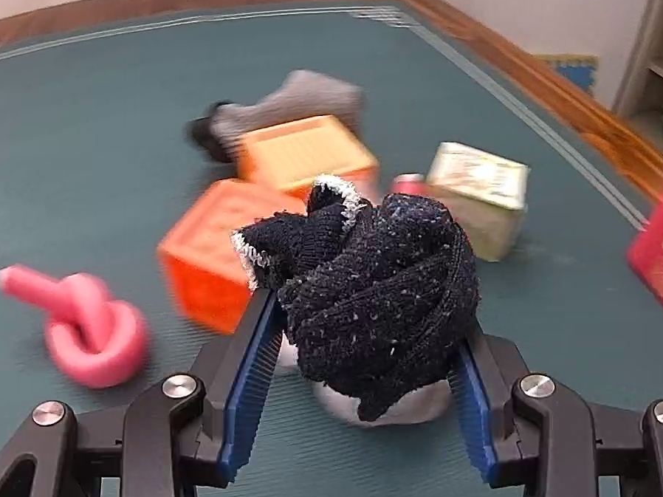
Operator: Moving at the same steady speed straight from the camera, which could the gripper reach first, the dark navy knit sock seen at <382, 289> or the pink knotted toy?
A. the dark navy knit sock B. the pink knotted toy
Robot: A. the dark navy knit sock
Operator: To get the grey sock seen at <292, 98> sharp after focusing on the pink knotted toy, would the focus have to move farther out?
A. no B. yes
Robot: B. yes
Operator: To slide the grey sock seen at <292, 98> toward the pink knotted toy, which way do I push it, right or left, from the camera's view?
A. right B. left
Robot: B. left
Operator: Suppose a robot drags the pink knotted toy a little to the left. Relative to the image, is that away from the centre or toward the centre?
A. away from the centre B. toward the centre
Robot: A. away from the centre
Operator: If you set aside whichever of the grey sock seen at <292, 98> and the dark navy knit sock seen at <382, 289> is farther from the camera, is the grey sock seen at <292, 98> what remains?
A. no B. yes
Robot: A. no
